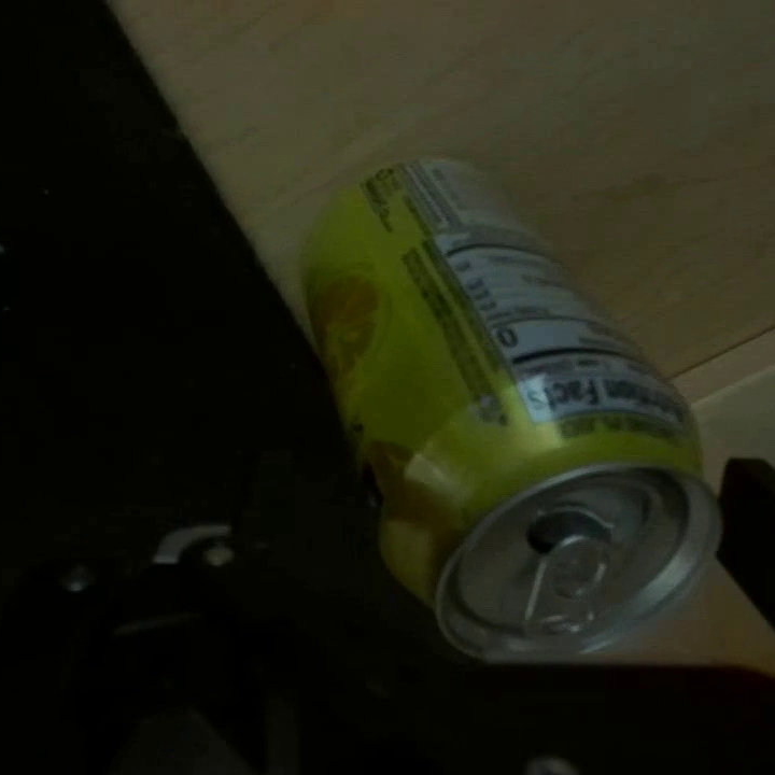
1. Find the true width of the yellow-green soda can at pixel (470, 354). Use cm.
Approximately 6 cm
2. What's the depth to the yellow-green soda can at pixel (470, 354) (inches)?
Approximately 6 in
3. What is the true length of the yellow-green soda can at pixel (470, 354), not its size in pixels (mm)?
Approximately 128 mm
